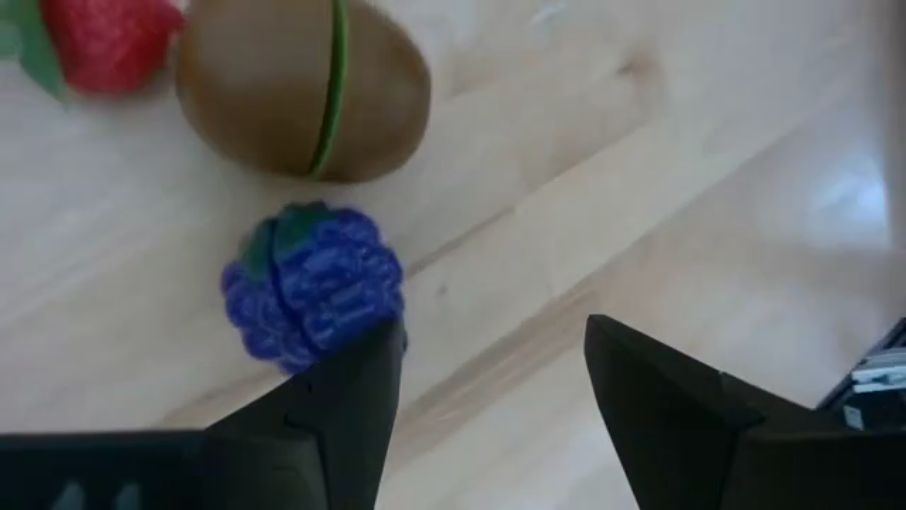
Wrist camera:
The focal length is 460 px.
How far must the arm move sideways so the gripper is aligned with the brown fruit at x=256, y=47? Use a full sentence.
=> The lateral shift required before the jaws line up with the brown fruit at x=256, y=47 is 5.5 cm to the left.
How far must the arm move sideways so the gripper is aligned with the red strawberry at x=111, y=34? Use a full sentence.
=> The lateral shift required before the jaws line up with the red strawberry at x=111, y=34 is 8.9 cm to the left.
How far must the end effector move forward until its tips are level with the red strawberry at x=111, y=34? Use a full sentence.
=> The along-axis distance from the fingertips to the red strawberry at x=111, y=34 works out to 1.7 cm.
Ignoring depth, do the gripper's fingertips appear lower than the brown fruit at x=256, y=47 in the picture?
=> Yes.
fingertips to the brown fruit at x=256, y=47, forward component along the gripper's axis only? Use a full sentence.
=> To be level with the brown fruit at x=256, y=47, the gripper must still advance 1.5 cm.
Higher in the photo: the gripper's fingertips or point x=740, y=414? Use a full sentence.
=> The gripper's fingertips are higher in the photo.
